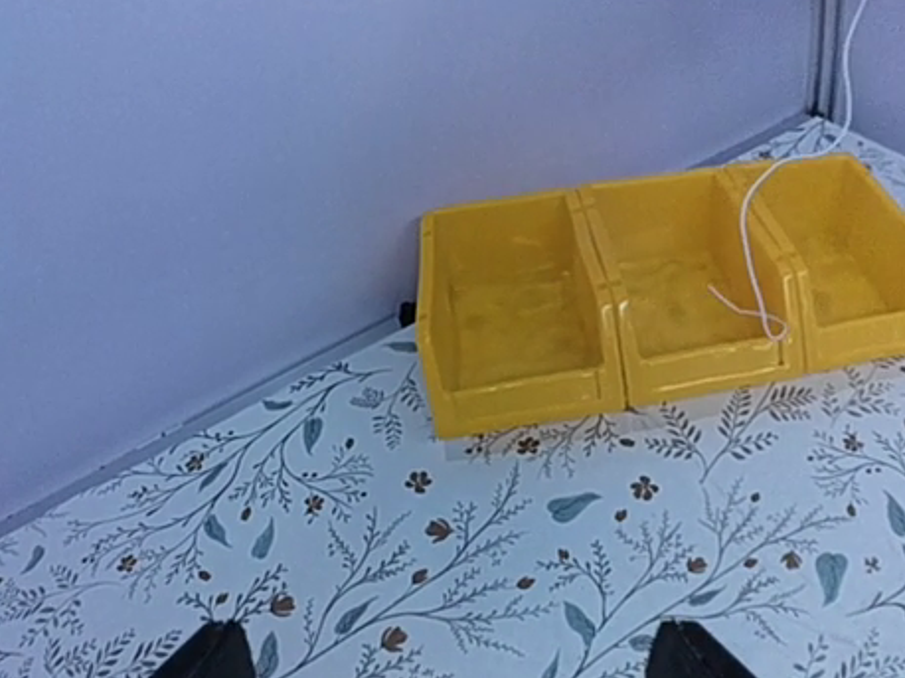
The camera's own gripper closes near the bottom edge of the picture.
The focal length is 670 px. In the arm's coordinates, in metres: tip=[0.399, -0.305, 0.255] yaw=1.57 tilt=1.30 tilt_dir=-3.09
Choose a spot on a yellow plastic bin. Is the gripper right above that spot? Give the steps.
Yellow plastic bin: pixel (514, 317)
Where the gripper would land: below the picture
Gap right in the picture ≈ 0.009 m
Gap up in the picture ≈ 0.350 m
Picture right, in the arm's axes = (cos(yaw), sin(yaw)) = (cos(1.57), sin(1.57)) = (0.001, 1.000)
Picture up, in the arm's axes = (-sin(yaw), cos(yaw)) = (-1.000, 0.001)
Move = gap right × picture right + gap up × picture up = 0.009 × (0.001, 1.000) + 0.350 × (-1.000, 0.001) = (-0.350, 0.009) m
Goal = tip + move = (0.399, -0.305) + (-0.350, 0.009) = (0.049, -0.296) m
Distance to move = √((-0.350)² + 0.009²) = 0.350 m
Lined up (within 0.02 m)? 0.350 ≥ 0.02, so no
